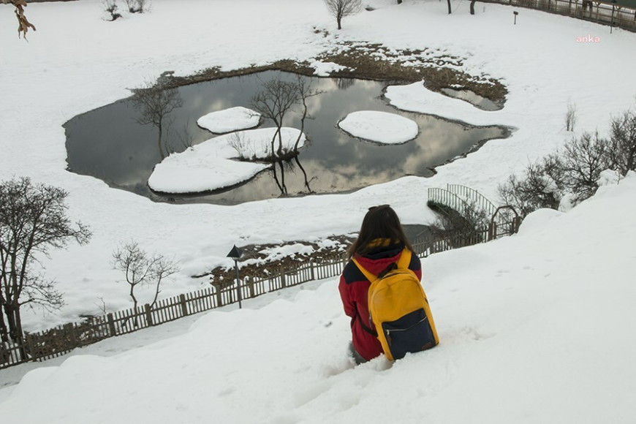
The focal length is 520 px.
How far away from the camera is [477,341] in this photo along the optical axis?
4578 mm

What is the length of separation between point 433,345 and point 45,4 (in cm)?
5551

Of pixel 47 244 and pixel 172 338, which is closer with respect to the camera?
pixel 172 338

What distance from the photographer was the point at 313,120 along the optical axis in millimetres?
29438

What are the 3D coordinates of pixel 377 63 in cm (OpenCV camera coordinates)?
(418, -1039, 3662)

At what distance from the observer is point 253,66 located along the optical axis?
38000 millimetres

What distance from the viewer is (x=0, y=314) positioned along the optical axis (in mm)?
13055

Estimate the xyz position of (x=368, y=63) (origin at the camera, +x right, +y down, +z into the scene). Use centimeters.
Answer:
(359, -1051, 3688)

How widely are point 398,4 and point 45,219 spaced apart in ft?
125

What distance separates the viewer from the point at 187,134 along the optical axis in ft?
93.0

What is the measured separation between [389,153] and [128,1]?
33285 mm

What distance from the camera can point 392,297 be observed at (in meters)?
4.18

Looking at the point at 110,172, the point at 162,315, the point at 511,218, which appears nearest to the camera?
the point at 162,315

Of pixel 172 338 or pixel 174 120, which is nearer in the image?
pixel 172 338

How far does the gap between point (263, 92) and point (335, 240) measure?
48.6 feet

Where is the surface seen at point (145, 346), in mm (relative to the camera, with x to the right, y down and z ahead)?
(-3808, 2967, 11547)

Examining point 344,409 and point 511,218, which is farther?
point 511,218

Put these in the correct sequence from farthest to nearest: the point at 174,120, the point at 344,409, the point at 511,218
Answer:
1. the point at 174,120
2. the point at 511,218
3. the point at 344,409

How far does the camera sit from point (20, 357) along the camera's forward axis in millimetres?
12602

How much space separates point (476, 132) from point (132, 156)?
692 inches

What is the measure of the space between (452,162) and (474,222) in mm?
8121

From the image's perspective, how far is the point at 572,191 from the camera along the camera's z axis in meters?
15.6

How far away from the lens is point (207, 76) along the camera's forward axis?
3700 centimetres
